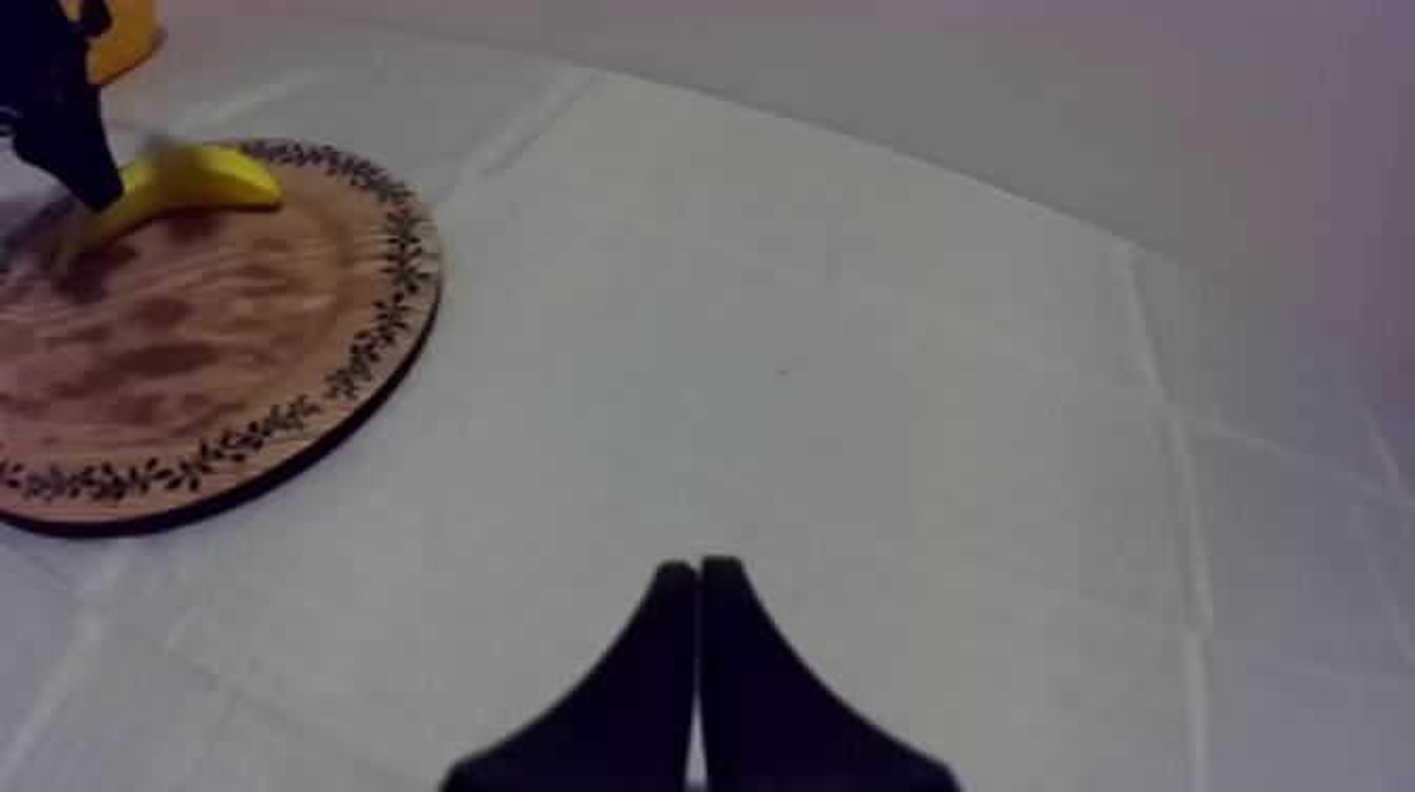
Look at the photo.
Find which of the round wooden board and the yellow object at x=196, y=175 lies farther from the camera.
yellow object
